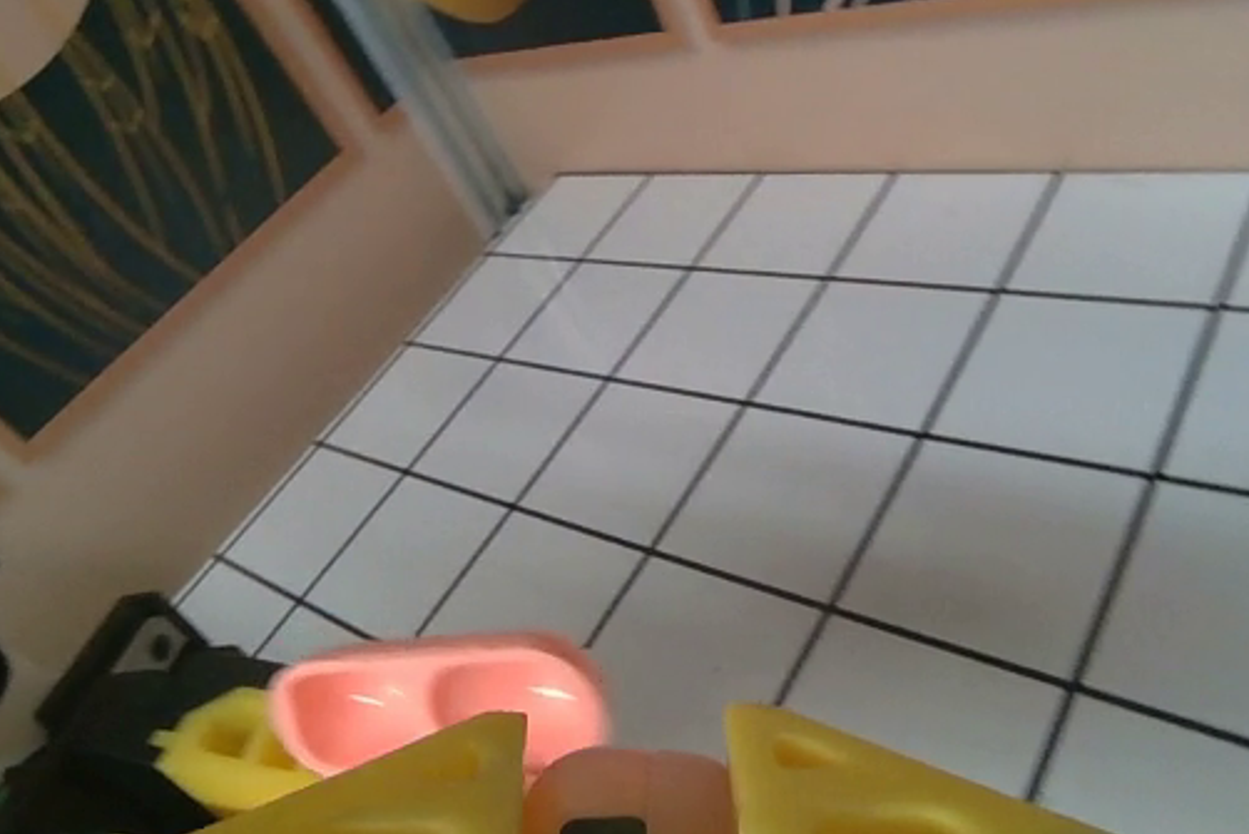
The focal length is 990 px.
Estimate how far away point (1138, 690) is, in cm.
34.1
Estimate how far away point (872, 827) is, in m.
0.07
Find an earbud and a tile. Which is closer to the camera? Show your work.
Earbud: at (628, 827), depth ≈ 8.4 cm
Tile: at (991, 553), depth ≈ 40.3 cm
Comparison: 8.4 < 40.3
Closer: earbud
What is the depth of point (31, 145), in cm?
60.4
